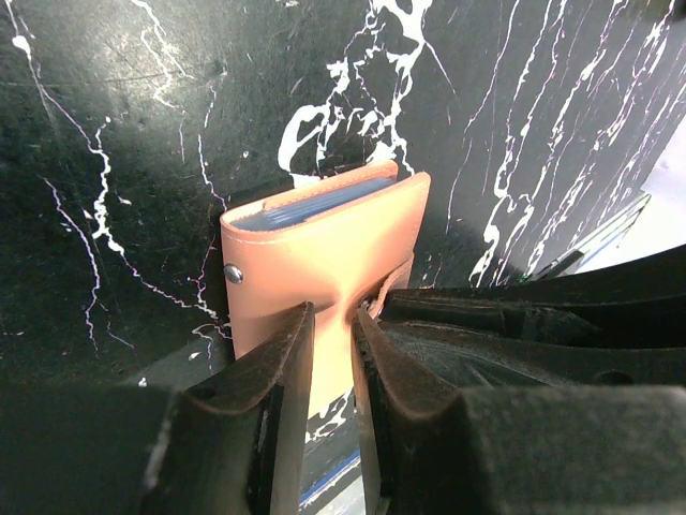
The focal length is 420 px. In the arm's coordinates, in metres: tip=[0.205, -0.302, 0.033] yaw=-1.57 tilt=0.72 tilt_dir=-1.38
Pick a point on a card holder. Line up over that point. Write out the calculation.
Card holder: pixel (337, 247)
Going straight down, the gripper lands at: (323, 308)
Offset right in the image ≈ 0.005 m
Offset up in the image ≈ 0.027 m
Image right, in the arm's axes = (cos(yaw), sin(yaw)) = (cos(-1.57), sin(-1.57)) = (0.001, -1.000)
Image up, in the arm's axes = (-sin(yaw), cos(yaw)) = (1.000, 0.001)
Move = offset right × image right + offset up × image up = 0.005 × (0.001, -1.000) + 0.027 × (1.000, 0.001) = (0.027, -0.005) m
Target = tip + move = (0.205, -0.302) + (0.027, -0.005) = (0.232, -0.307) m
Length of the move = √(0.027² + (-0.005)²) = 0.027 m
Lined up to begin with (within 0.02 m)? 0.027 ≥ 0.02, so no
